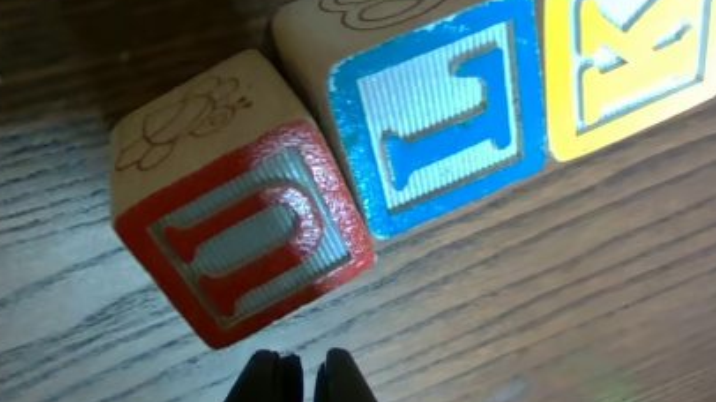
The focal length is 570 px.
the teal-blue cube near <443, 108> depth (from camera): 7.9 cm
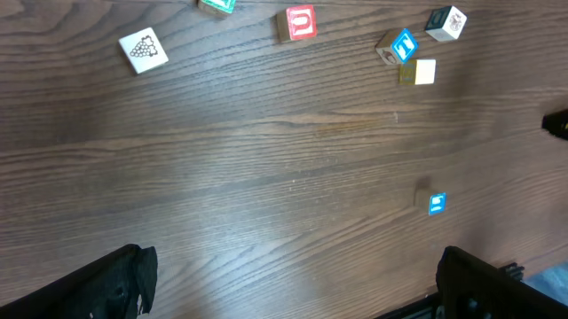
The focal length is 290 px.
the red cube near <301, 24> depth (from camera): 29.2 cm
